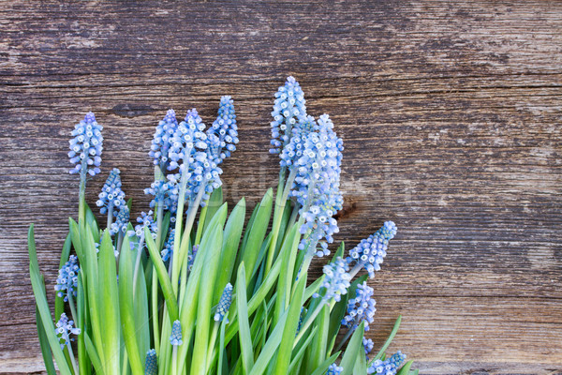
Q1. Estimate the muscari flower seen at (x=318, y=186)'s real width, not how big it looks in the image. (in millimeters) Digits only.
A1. 21

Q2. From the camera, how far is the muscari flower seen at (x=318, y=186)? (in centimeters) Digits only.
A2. 27.9

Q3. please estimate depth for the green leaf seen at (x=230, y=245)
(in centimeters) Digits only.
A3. 30.2

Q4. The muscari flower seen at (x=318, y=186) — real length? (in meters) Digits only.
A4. 0.068

